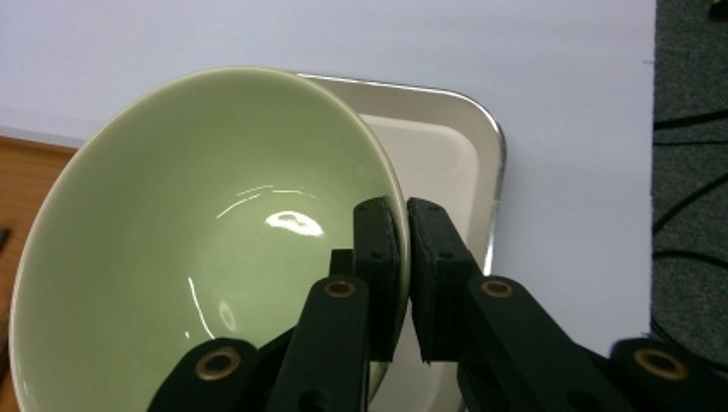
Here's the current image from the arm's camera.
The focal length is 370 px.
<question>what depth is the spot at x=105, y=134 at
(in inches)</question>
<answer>4.2 in</answer>
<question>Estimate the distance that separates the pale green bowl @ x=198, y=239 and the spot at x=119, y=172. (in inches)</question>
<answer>1.7 in</answer>
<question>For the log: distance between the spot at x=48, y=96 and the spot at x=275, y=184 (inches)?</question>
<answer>7.4 in</answer>
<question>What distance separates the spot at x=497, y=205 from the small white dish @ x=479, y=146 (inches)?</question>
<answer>1.3 in</answer>
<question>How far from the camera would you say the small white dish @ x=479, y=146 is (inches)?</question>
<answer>6.6 in</answer>
